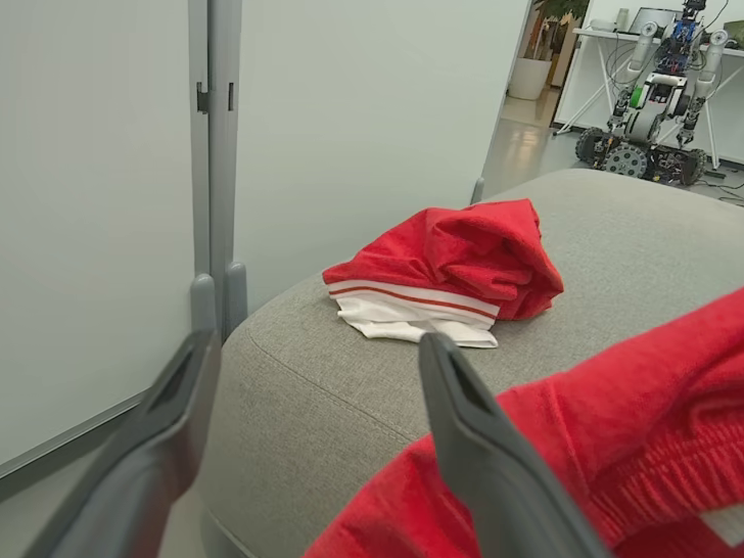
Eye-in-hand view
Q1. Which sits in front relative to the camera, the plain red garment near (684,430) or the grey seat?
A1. The plain red garment

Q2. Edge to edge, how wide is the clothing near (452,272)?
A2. 166 mm

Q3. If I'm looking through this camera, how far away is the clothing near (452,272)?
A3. 394 mm

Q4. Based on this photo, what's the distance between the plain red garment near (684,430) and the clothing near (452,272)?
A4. 287 mm

